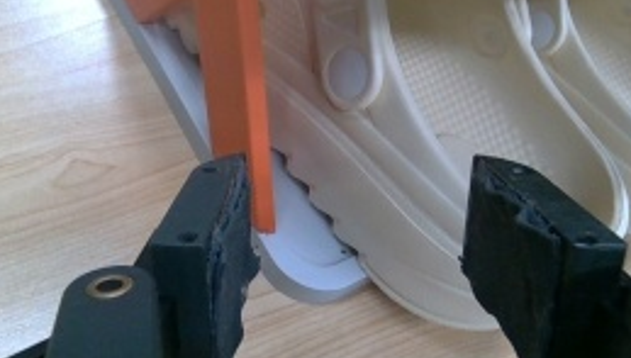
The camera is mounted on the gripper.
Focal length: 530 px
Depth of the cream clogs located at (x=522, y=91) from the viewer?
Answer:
In this image, the depth of the cream clogs located at (x=522, y=91) is roughly 0.20 m.
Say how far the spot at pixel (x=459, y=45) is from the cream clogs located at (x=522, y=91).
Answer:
Measured point to point, the spot at pixel (x=459, y=45) and the cream clogs located at (x=522, y=91) are 0.03 m apart.
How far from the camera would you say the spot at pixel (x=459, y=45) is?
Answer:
The image puts the spot at pixel (x=459, y=45) at a depth of 0.22 m.
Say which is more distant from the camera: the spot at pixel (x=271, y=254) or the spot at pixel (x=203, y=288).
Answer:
Comparing the spot at pixel (x=203, y=288) and the spot at pixel (x=271, y=254), the more distant object is the spot at pixel (x=271, y=254).
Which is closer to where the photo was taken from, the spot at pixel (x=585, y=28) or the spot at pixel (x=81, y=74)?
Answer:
In the depth comparison of the spot at pixel (x=585, y=28) and the spot at pixel (x=81, y=74), the closer one is the spot at pixel (x=81, y=74).
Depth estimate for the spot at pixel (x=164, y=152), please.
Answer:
The camera sees the spot at pixel (x=164, y=152) at a depth of 0.21 m.
